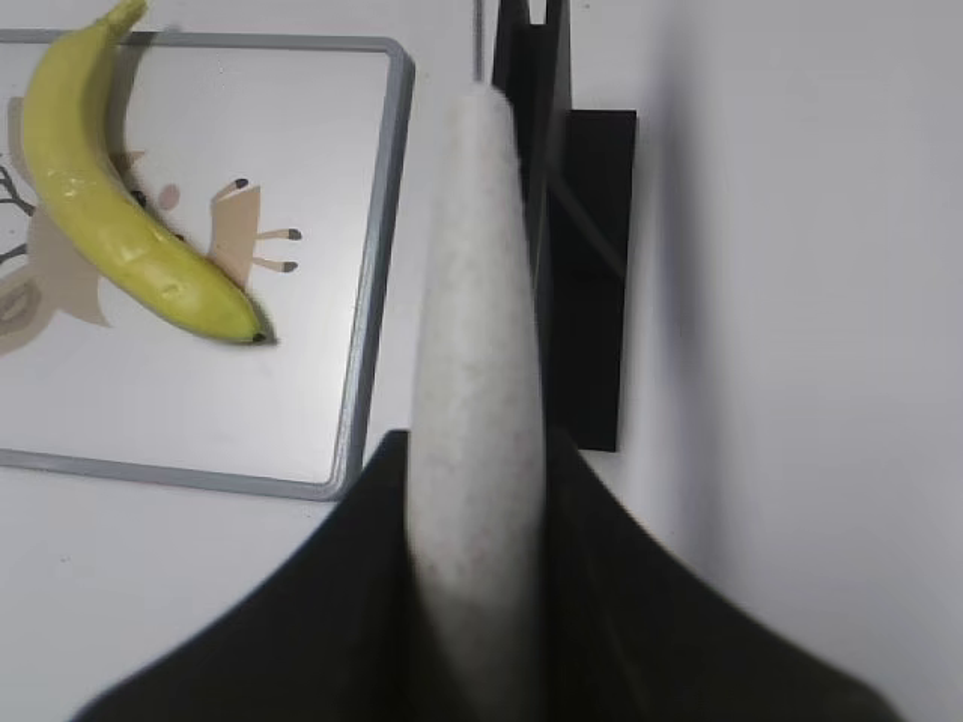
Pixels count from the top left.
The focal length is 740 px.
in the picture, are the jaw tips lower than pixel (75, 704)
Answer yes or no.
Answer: No.
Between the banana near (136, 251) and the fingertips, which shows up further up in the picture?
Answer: The banana near (136, 251).
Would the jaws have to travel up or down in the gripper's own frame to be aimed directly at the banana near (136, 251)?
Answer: Down.
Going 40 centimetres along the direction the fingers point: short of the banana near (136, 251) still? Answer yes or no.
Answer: No.
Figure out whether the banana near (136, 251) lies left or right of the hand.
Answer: Left.
